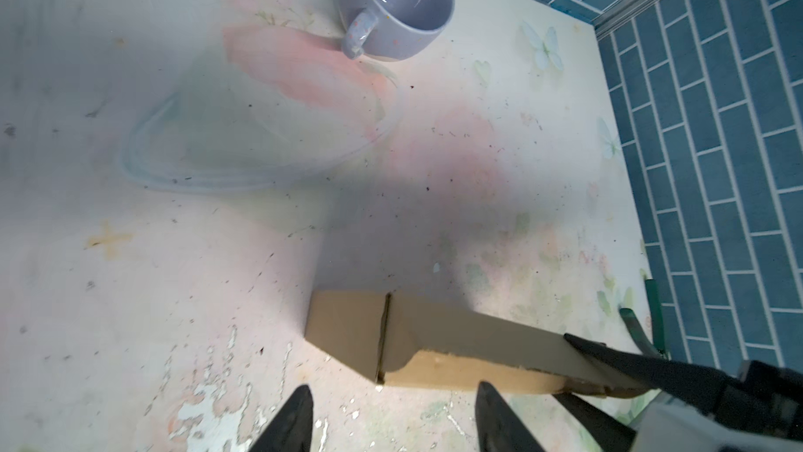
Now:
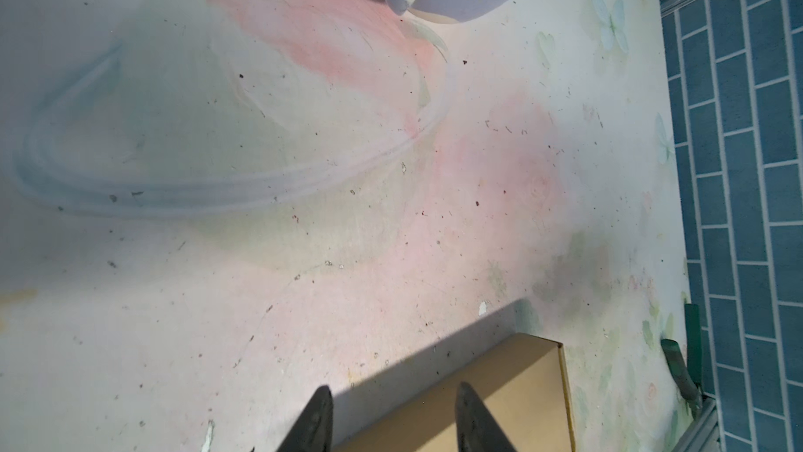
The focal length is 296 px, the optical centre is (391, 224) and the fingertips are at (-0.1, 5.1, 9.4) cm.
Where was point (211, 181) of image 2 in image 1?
[232, 171]
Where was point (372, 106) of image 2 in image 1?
[340, 121]
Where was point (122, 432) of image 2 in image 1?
[180, 325]
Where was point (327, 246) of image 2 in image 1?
[311, 215]
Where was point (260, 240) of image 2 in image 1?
[264, 209]
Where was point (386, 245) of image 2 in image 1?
[354, 216]
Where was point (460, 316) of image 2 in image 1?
[417, 271]
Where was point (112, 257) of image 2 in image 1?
[174, 216]
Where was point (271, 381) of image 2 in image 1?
[274, 304]
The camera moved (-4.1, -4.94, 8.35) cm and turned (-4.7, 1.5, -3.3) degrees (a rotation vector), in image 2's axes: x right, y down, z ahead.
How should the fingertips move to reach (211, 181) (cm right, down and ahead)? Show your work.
In image 1: (232, 171)
Lens distortion: small
With the camera's turn undone = (232, 171) rotated by (4.7, -1.5, 3.3) degrees = (223, 135)
Disparity in y = 135 - 181 = -46 px
Pixels from centre = 135 - 224 = -89 px
Depth = (focal length · move down - pixels from centre · move ahead) / disparity = (296 · (-4.94) - (-89) · 8.35) / (-46) = (-1462.24 - (-743.15)) / (-46) = -719.09 / (-46) = 15.6 cm
Right of the camera = (x - centre x) · depth / focal length = (211 - 391) · 15.6 / 296 = -9.5 cm
Down from the camera = (y - centre y) · depth / focal length = (181 - 224) · 15.6 / 296 = -2.3 cm
From the fingertips = (right, down, depth) - fingertips = (-9.5, -2.3, 15.6) - (-0.1, 5.1, 9.4) = (-9.4, -7.4, 6.2) cm
Would the fingertips close on that exact spot? no
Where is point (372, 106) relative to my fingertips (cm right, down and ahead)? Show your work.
In image 1: (340, 121)
Lens distortion: small
With the camera's turn undone = (340, 121) rotated by (4.7, -1.5, 3.3) degrees = (337, 89)
Disparity in x = 337 - 372 = -35 px
Pixels from centre = 337 - 391 = -54 px
Depth = (focal length · move right - pixels from centre · move ahead) / disparity = (296 · (-4.1) - (-54) · 8.35) / (-35) = (-1213.6 - (-450.9)) / (-35) = -762.7 / (-35) = 21.8 cm
Right of the camera ≈ -1.4 cm
Down from the camera ≈ -8.1 cm
From the fingertips = (right, down, depth) - fingertips = (-1.4, -8.1, 21.8) - (-0.1, 5.1, 9.4) = (-1.3, -13.2, 12.4) cm
Would the fingertips close on that exact spot? no
